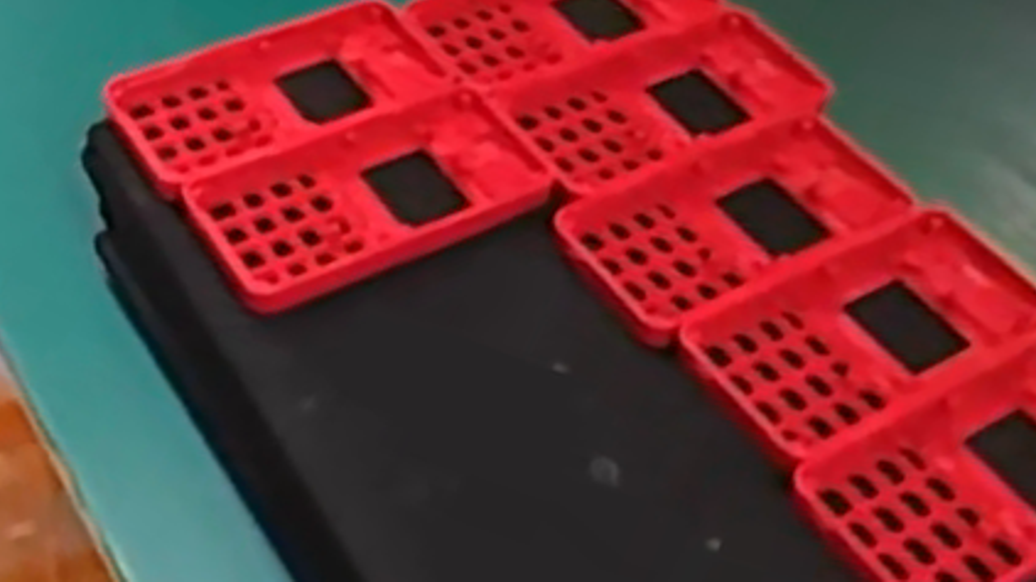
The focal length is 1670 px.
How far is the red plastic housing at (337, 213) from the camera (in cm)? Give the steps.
Edges: (213, 258), (523, 146)
Physical size ≈ 11.9 cm
Size in pixels = √((523 − 213)² + (258 − 146)²) = 330 px
Distance from the camera = focal length × physical size / size in pixels = 1670 × 11.9 / 330 = 60.2 cm
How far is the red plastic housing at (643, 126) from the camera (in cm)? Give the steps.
Edges: (530, 150), (803, 56)
Physical size ≈ 11.1 cm
Size in pixels = √((803 − 530)² + (150 − 56)²) = 289 px
Distance from the camera = focal length × physical size / size in pixels = 1670 × 11.1 / 289 = 64.1 cm
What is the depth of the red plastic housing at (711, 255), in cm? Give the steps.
Edges: (596, 284), (855, 145)
Physical size ≈ 10.5 cm
Size in pixels = √((855 − 596)² + (284 − 145)²) = 294 px
Distance from the camera = focal length × physical size / size in pixels = 1670 × 10.5 / 294 = 59.6 cm
